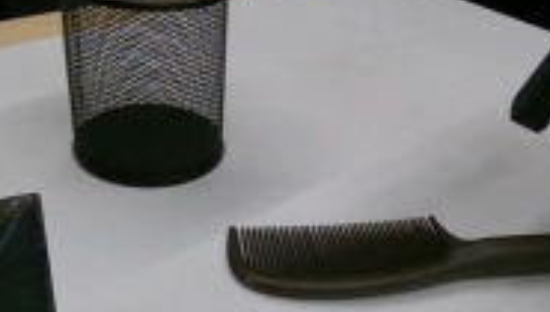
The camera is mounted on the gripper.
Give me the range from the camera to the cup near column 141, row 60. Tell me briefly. It's roughly 12.1 inches from the lens.
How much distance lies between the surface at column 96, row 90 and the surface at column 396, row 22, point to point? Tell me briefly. It's about 14.3 inches.
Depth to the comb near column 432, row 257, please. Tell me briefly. About 11.7 inches.
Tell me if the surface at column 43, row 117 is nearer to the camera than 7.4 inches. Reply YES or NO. NO
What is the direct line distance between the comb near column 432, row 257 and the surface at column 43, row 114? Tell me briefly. I'd say 9.7 inches.
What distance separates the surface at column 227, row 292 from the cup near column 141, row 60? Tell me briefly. About 4.5 inches.
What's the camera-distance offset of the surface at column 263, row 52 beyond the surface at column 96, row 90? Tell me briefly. Looks like 7.7 inches.
